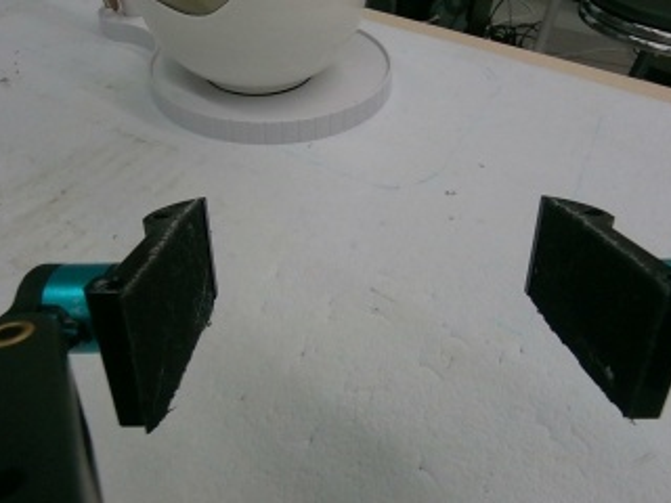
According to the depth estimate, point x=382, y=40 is 375 mm from the camera.
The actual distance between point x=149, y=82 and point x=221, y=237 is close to 166 mm.
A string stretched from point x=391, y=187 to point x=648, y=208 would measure 137 mm.
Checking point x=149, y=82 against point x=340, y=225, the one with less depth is point x=340, y=225.
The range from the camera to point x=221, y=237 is 218 mm.
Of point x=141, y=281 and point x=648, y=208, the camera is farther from point x=648, y=208.
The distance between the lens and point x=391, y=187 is 247 mm.
